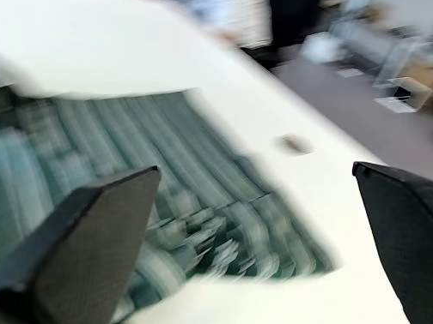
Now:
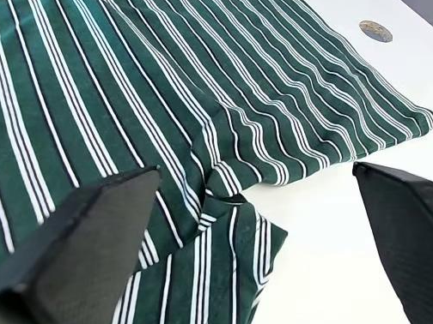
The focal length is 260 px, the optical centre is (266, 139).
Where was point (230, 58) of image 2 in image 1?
hidden
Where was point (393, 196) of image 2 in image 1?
on the gripper
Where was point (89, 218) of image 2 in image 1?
on the gripper
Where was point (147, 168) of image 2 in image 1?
on the gripper
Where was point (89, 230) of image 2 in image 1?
on the gripper
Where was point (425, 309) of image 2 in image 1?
on the gripper
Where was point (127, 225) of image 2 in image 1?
on the gripper
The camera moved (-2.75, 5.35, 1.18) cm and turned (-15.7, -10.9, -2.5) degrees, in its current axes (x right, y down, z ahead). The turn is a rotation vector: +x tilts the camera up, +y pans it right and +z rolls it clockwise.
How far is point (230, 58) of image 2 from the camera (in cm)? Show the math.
Same point in image 1: hidden, so can't triangulate
Estimated depth ≈ 27.0 cm
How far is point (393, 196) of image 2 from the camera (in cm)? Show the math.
Same point in image 1: it moves with the camera, so can't triangulate
Estimated depth ≈ 7.5 cm
